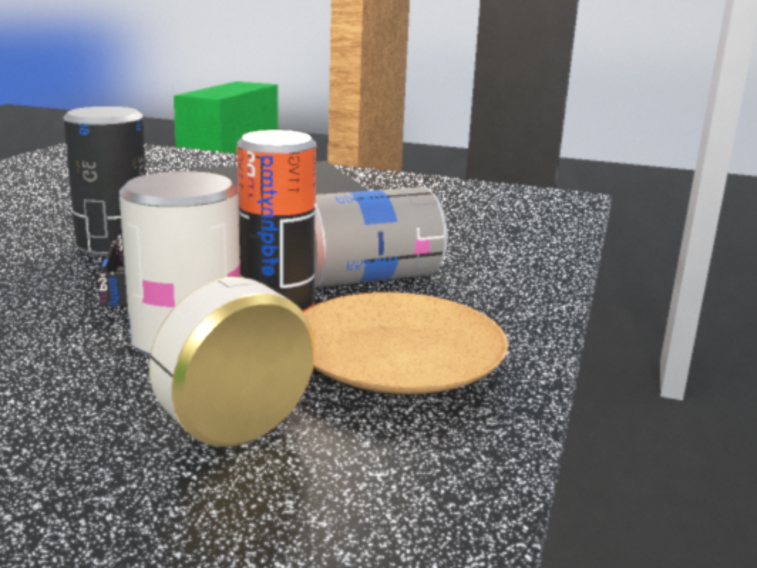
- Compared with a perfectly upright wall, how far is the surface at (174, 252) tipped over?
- 0°
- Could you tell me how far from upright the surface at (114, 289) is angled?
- 0°
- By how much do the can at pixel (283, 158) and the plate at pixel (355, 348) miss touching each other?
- 0.6 centimetres
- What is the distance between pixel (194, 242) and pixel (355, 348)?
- 13.0 centimetres
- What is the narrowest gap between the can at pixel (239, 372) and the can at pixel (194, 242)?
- 6.4 centimetres
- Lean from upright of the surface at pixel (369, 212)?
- 50°
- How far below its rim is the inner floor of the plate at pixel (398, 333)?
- 1.6 centimetres
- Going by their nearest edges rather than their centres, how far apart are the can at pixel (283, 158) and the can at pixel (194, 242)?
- 0.6 centimetres
